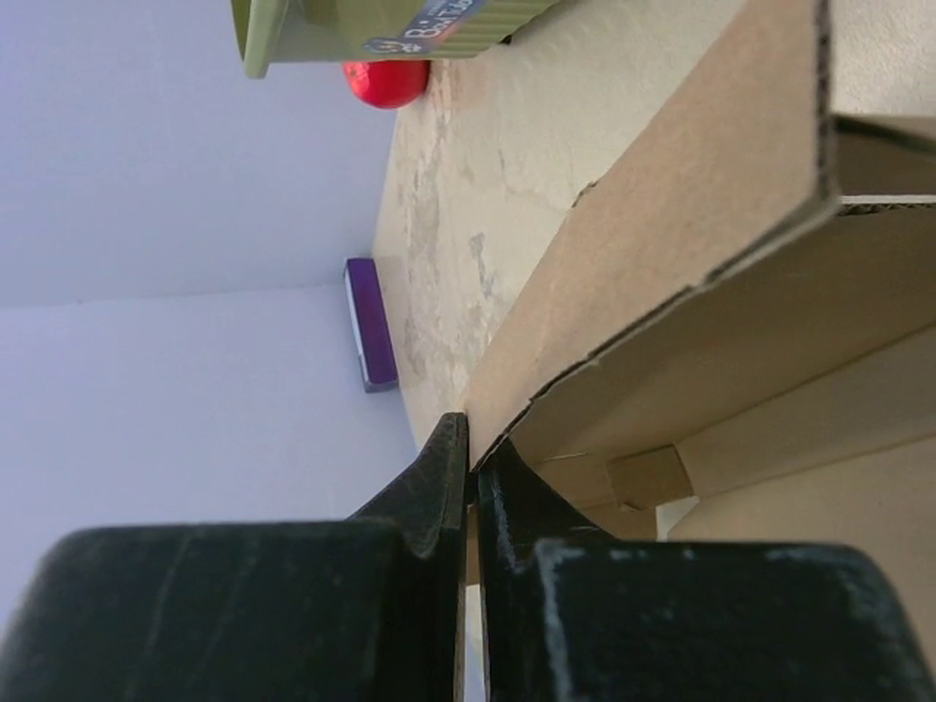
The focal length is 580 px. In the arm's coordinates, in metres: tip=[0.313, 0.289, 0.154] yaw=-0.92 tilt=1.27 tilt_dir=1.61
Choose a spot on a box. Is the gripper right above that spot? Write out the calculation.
Box: pixel (739, 351)
Where the gripper would land: (809, 377)
Error right in the image ≈ 0.009 m, ignoring height (the point only appears left of the landing spot because of the viewpoint)
Error up in the image ≈ 0.016 m
Image right, in the arm's axes = (cos(yaw), sin(yaw)) = (cos(-0.92), sin(-0.92)) = (0.606, -0.796)
Image up, in the arm's axes = (-sin(yaw), cos(yaw)) = (0.796, 0.606)
Move = error right × image right + error up × image up = 0.009 × (0.606, -0.796) + 0.016 × (0.796, 0.606) = (0.018, 0.003) m
Target = tip + move = (0.313, 0.289) + (0.018, 0.003) = (0.331, 0.292) m
Length of the move = √(0.018² + 0.003²) = 0.018 m
Lined up (within 0.02 m)? 0.018 < 0.02, so yes
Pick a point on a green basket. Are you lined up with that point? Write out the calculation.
Green basket: pixel (278, 29)
Where the gripper would land: (809, 377)
Error right in the image ≈ -0.170 m
Error up in the image ≈ 0.127 m
Image right, in the arm's axes = (cos(yaw), sin(yaw)) = (cos(-0.92), sin(-0.92)) = (0.606, -0.796)
Image up, in the arm's axes = (-sin(yaw), cos(yaw)) = (0.796, 0.606)
Move = error right × image right + error up × image up = -0.170 × (0.606, -0.796) + 0.127 × (0.796, 0.606) = (-0.002, 0.212) m
Target = tip + move = (0.313, 0.289) + (-0.002, 0.212) = (0.311, 0.501) m
Length of the move = √((-0.002)² + 0.212²) = 0.212 m
Lined up (within 0.02 m)? 0.212 ≥ 0.02, so no
